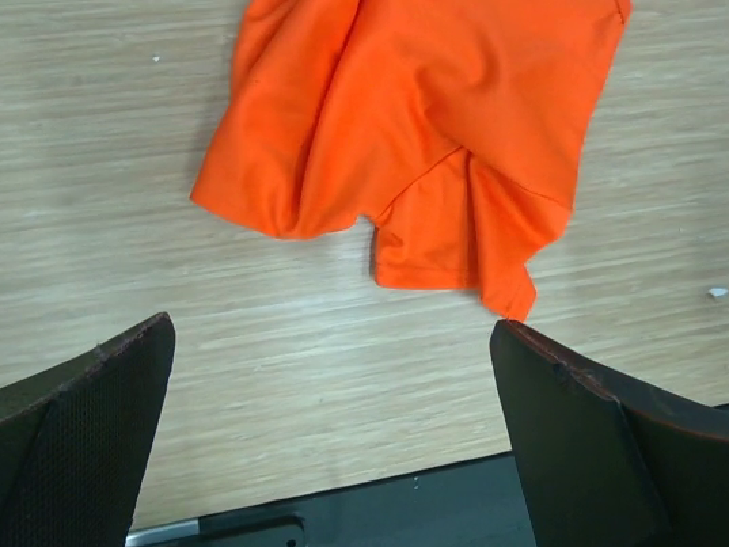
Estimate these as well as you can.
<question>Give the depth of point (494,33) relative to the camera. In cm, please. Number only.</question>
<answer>31.7</answer>
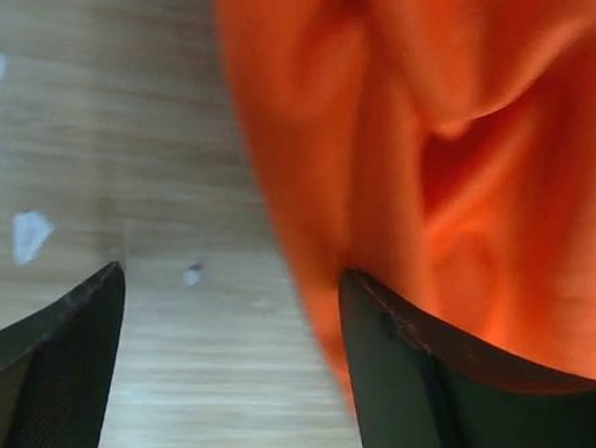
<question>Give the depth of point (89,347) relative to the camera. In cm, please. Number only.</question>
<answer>11.1</answer>
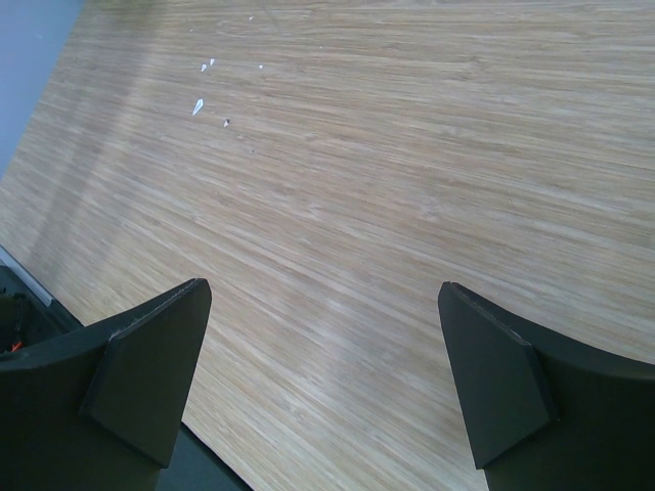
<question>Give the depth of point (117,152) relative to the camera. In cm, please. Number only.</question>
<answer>40.6</answer>
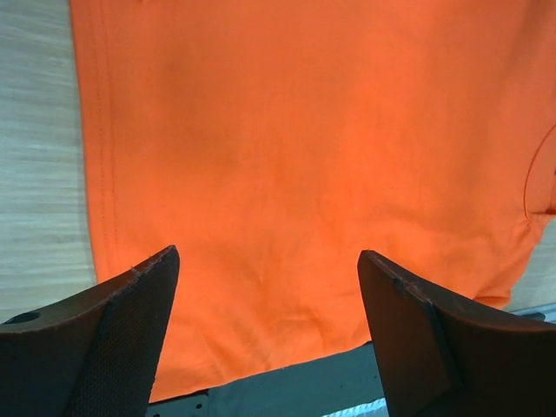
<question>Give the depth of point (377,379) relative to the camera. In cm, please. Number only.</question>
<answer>46.6</answer>
